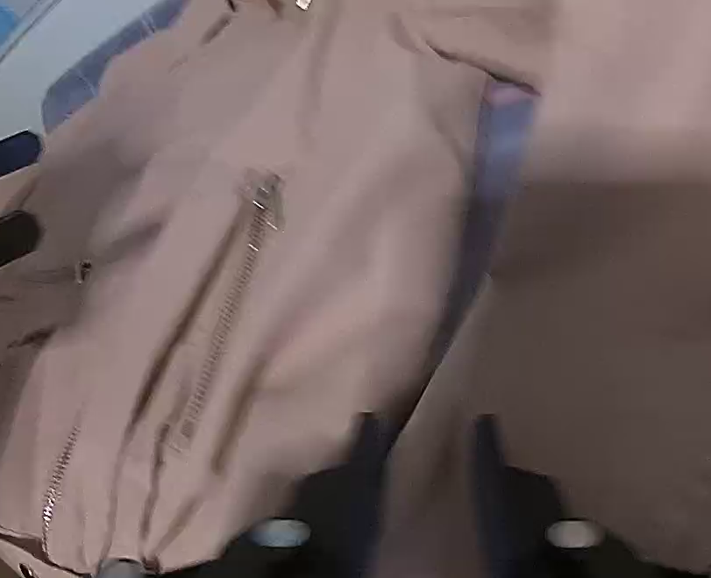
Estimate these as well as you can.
<question>Estimate depth: the point at (100, 0). Answer in centimeters. Number only.</question>
<answer>53.5</answer>
<question>Length of the straight line joining the point at (62, 60) and the point at (100, 0) in centimeters? Number only.</question>
<answer>14.3</answer>
<question>Say the depth of the point at (41, 29). Answer in centimeters. Number only.</question>
<answer>58.4</answer>
<question>Of the two, the point at (568, 536) and the point at (62, 60), which one is farther back?</question>
<answer>point at (62, 60)</answer>
